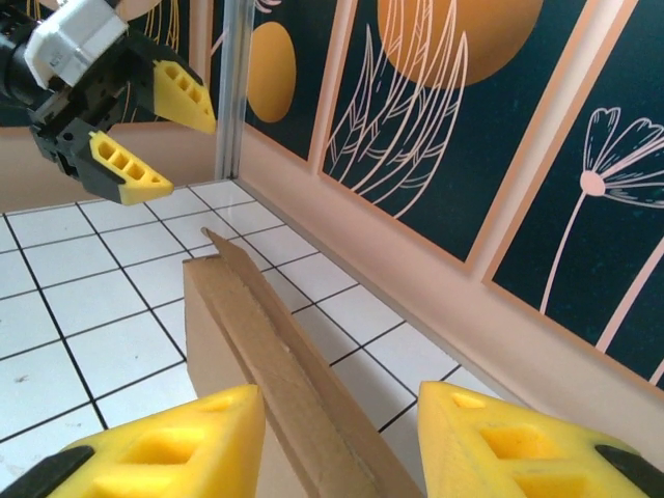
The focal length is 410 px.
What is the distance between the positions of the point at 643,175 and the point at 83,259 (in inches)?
27.25

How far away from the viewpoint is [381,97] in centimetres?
60.2

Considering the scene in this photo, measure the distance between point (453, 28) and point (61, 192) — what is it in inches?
26.78

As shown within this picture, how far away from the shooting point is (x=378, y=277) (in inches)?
27.19

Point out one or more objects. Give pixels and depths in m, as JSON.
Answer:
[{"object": "metal corner post", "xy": [233, 83], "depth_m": 0.824}]

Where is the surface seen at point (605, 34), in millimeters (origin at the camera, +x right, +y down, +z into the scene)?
(265, -212, 393)

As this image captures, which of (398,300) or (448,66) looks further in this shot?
(398,300)

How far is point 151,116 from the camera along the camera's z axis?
2.528 ft

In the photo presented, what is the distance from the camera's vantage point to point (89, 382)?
0.429 metres

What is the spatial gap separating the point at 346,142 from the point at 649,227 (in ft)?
1.408

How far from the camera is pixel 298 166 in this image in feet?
2.544

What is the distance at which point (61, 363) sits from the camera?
43.9 centimetres

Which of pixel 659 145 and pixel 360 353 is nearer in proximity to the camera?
pixel 659 145

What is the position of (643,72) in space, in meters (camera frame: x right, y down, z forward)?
(0.292, -0.169, 0.379)

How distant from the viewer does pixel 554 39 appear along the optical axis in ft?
1.392

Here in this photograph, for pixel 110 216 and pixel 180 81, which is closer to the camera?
pixel 180 81

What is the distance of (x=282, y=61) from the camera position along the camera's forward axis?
2.429 feet
